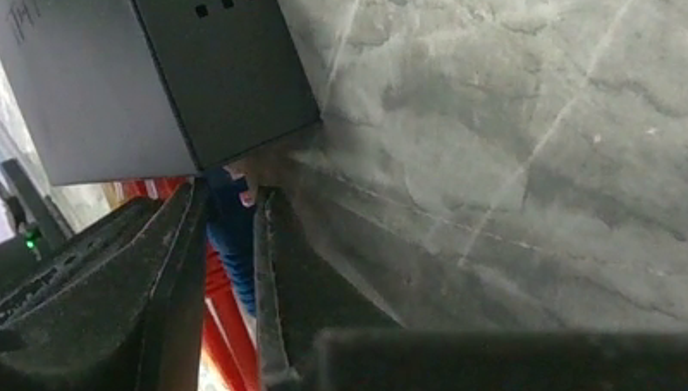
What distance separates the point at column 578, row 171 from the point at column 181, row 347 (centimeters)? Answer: ~5.7cm.
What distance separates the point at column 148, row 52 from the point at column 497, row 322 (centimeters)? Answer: ~6.8cm.
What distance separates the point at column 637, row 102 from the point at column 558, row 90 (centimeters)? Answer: ~1.0cm.
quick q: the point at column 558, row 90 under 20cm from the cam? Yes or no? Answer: Yes.
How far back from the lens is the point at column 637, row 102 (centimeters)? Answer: ~7.9cm.
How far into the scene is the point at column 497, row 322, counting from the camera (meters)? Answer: ~0.116m.
